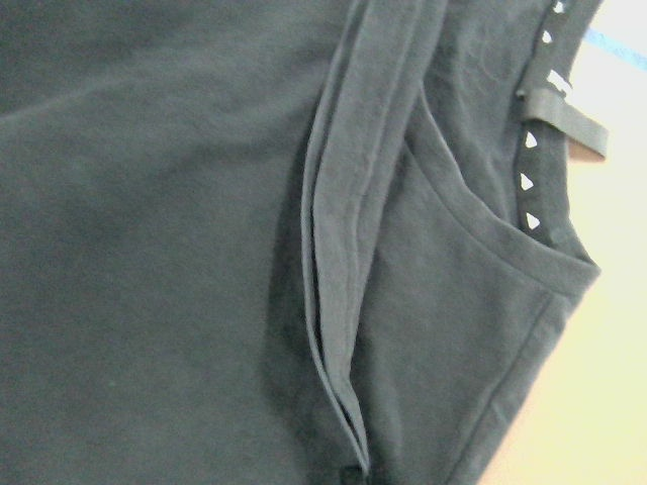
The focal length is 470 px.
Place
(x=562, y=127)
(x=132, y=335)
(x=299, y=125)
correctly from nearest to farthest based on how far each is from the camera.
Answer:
(x=132, y=335), (x=299, y=125), (x=562, y=127)

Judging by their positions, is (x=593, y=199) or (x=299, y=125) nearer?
(x=299, y=125)

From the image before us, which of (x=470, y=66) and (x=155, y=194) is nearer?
(x=155, y=194)

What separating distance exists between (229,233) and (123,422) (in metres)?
0.08

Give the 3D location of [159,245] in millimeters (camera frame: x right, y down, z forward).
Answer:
(-63, 2, 177)

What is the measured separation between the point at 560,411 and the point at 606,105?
0.497 feet

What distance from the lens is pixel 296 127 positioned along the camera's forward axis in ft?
0.64

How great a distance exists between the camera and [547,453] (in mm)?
203

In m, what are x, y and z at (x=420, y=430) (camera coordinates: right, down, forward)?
(0.039, 0.077, 0.190)

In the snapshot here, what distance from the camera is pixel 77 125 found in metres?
0.17

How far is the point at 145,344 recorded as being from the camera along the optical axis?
17.2 centimetres

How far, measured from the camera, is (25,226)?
166 mm

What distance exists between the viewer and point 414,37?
0.668 ft

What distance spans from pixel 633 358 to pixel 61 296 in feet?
0.81

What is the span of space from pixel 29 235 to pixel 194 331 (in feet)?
0.22

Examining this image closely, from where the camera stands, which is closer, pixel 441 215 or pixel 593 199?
pixel 441 215

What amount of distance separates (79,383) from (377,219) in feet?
0.42

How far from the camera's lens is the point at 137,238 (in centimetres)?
17.5

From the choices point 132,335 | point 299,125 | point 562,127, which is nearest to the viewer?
point 132,335

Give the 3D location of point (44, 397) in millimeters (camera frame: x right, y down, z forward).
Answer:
(-97, 54, 161)

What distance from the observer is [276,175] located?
191mm

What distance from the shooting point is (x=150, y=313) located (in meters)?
0.17
